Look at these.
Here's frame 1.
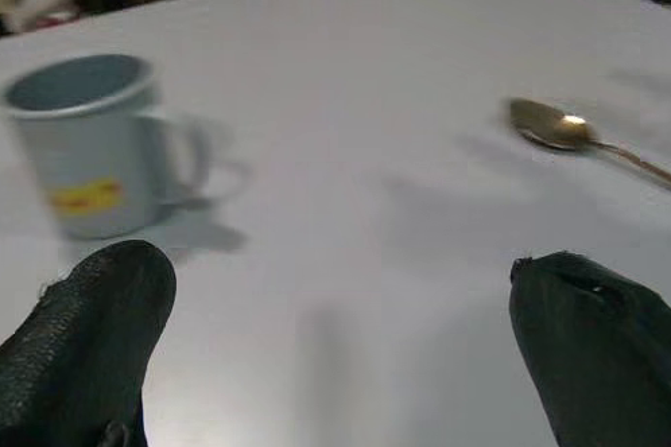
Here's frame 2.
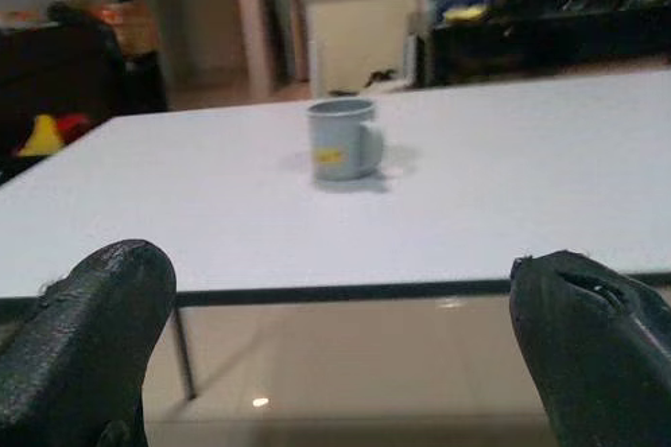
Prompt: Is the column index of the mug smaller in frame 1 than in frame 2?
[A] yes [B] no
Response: [A]

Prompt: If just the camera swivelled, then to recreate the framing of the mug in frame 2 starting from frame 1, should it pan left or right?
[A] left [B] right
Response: [A]

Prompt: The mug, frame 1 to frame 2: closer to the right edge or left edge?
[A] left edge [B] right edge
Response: [B]

